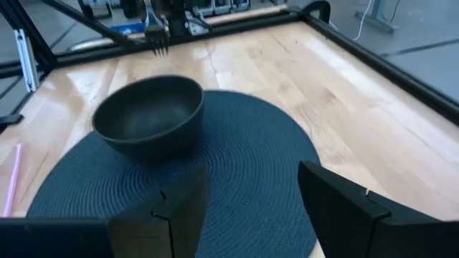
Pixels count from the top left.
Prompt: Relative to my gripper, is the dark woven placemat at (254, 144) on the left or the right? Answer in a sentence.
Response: Relative to the end effector, the dark woven placemat at (254, 144) falls on the right.

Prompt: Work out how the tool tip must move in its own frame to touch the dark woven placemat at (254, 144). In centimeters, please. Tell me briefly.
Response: It's 2.3 cm right, 8.0 cm down and 21.0 cm forward.

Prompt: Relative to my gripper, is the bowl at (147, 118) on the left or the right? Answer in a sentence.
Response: Relative to the end effector, the bowl at (147, 118) falls on the left.

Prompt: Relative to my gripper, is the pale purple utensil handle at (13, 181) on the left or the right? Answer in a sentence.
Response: Relative to the end effector, the pale purple utensil handle at (13, 181) falls on the left.

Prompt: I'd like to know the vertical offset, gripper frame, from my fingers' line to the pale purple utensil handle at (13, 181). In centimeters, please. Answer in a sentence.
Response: Aligning the fingers with the pale purple utensil handle at (13, 181), as seen in the wrist camera, takes a vertical move of 13.2 cm down.

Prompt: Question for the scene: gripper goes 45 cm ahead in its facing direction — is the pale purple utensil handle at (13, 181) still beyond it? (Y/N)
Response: N

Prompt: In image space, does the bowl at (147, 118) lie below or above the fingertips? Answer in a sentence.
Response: The bowl at (147, 118) appears above the fingertips in the photo.

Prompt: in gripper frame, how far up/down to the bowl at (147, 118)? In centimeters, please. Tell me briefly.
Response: You'd move 5.8 cm down.

